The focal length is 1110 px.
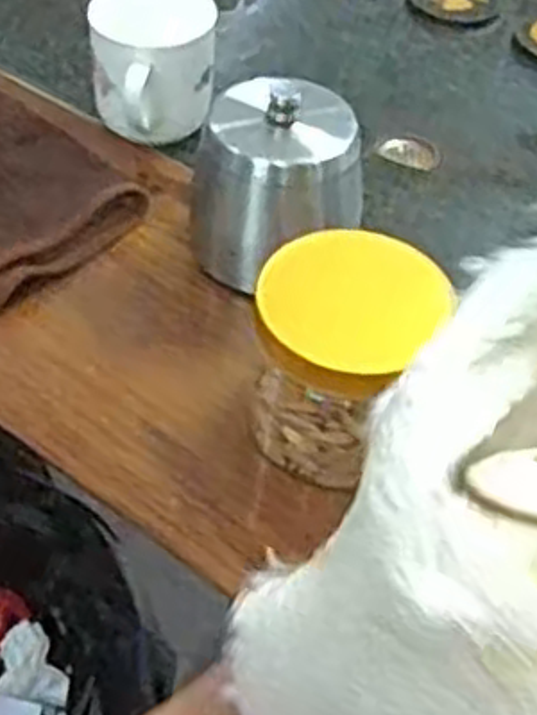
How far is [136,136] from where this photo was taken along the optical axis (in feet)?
2.03

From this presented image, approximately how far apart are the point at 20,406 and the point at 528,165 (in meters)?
0.34

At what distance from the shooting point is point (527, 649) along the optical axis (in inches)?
6.57

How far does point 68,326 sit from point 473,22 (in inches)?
15.49

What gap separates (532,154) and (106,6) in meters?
0.27

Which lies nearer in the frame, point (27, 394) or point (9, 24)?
point (27, 394)

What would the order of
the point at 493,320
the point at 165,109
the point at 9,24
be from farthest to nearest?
the point at 9,24 → the point at 165,109 → the point at 493,320

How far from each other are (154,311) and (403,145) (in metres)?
0.21

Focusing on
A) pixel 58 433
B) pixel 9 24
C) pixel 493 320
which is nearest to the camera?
pixel 493 320

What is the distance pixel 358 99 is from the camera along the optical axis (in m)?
0.71

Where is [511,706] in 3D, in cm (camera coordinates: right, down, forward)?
(3.4, 4.9, 16.6)

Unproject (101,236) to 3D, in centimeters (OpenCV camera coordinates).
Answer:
(-8.9, -6.4, 58.5)

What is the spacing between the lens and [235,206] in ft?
1.82

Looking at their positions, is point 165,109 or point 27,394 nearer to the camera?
point 27,394

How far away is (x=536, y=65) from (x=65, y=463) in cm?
43.0

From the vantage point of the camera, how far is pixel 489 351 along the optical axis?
0.674 ft

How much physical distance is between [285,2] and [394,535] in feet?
2.15

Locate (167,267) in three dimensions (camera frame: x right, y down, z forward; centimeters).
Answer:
(-5.4, -4.8, 58.5)

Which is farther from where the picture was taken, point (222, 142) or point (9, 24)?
point (9, 24)

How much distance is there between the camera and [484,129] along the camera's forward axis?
2.282 ft

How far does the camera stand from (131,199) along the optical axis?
23.40 inches

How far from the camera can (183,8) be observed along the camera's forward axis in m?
0.61

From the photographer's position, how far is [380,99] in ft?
2.33
